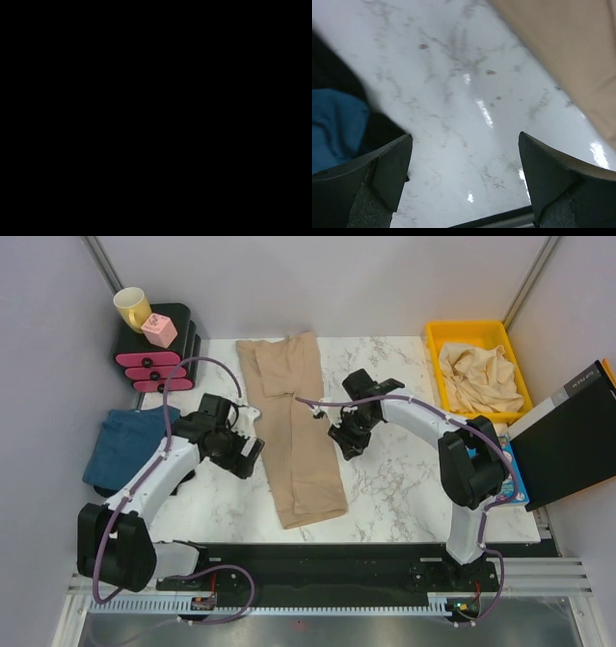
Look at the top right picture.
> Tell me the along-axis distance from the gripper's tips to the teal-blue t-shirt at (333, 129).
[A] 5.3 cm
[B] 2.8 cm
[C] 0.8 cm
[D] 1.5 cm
[A]
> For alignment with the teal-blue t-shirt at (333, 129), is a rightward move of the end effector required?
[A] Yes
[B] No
[B]
